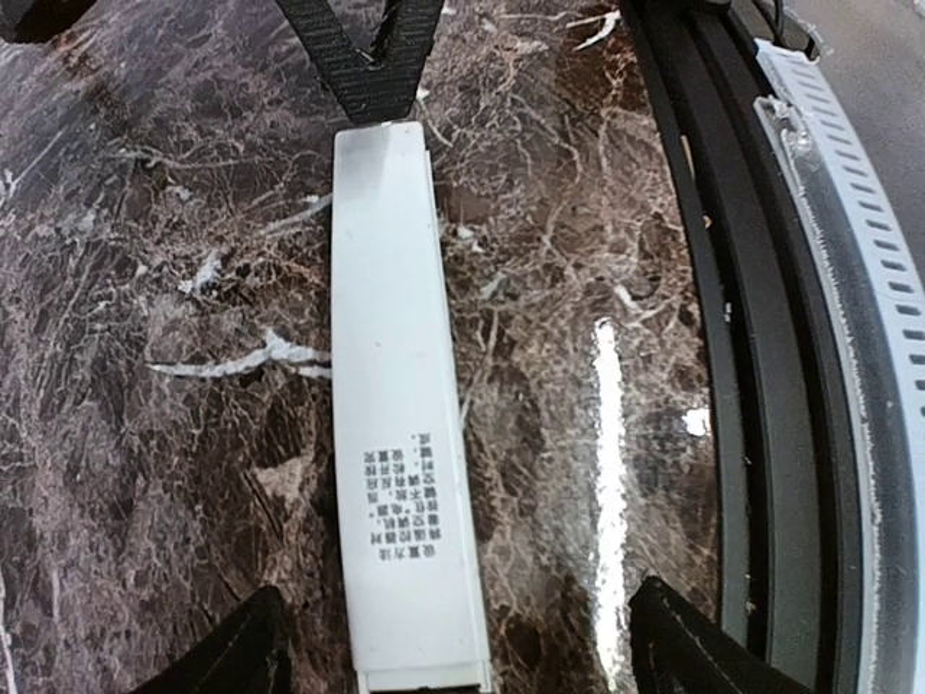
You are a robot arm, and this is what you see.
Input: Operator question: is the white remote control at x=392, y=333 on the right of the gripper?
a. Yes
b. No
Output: b
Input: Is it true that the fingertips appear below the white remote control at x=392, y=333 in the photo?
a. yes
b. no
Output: a
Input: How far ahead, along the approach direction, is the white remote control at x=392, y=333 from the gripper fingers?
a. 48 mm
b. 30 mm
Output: a
